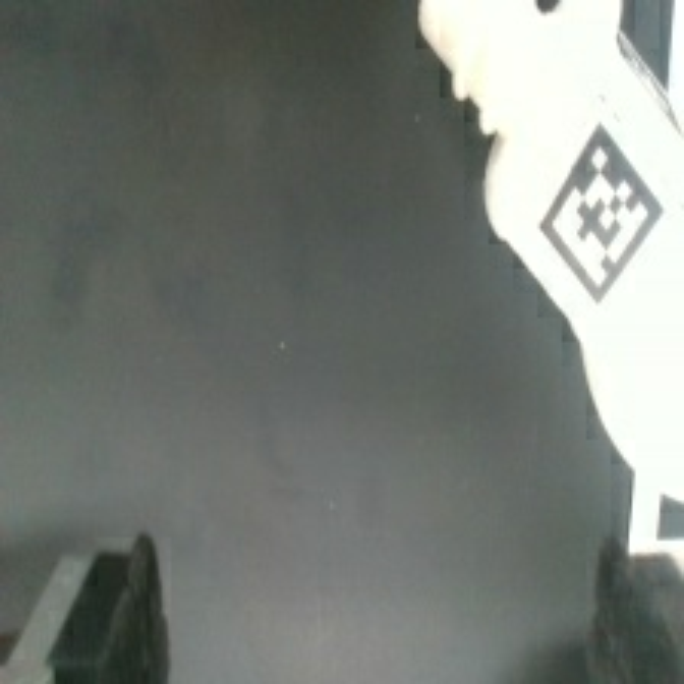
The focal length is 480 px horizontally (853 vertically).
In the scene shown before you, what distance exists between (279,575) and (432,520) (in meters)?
0.054

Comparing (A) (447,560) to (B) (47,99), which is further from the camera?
(A) (447,560)

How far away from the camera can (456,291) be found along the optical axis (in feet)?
0.525

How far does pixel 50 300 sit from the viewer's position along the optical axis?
14.4 centimetres

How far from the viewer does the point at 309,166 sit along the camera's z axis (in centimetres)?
15.0

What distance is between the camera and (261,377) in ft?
0.509

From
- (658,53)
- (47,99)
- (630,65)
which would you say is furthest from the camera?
(658,53)

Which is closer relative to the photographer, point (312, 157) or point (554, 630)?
point (312, 157)

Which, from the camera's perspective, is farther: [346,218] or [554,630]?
[554,630]

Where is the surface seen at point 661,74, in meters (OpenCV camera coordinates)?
(0.104, -0.049, 0.160)

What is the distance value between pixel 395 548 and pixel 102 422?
9.8 cm

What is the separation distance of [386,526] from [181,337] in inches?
3.01

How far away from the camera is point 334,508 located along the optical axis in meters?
0.163

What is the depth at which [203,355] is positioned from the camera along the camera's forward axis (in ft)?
0.499

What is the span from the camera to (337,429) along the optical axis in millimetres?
160

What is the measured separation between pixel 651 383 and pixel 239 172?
120 millimetres

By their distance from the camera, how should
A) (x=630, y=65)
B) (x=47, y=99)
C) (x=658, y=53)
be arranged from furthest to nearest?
(x=658, y=53) → (x=47, y=99) → (x=630, y=65)

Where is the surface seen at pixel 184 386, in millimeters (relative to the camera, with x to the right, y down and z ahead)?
(-51, 9, 152)

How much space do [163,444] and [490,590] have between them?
0.116 m

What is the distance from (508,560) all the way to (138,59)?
152 millimetres

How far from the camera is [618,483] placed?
0.176 m

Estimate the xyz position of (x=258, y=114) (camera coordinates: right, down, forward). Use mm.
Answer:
(-27, -38, 146)

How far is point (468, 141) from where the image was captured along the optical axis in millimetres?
155
